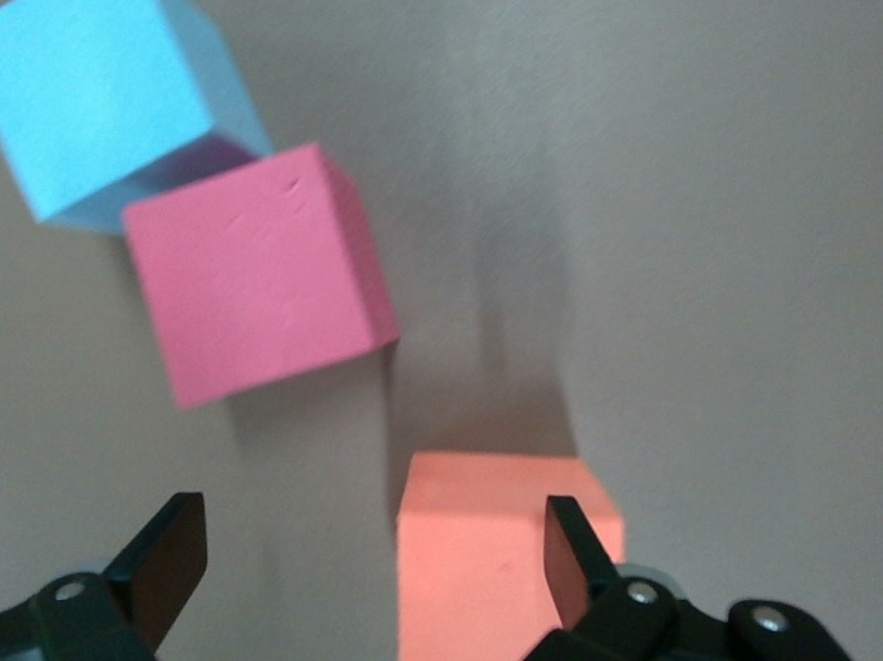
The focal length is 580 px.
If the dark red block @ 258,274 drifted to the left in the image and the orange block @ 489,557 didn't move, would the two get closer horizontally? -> no
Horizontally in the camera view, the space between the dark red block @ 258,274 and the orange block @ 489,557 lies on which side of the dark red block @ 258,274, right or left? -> right
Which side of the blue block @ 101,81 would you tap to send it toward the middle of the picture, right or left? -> left
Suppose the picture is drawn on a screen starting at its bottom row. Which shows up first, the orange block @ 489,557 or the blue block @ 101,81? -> the orange block
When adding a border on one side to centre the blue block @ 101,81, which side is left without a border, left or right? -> right
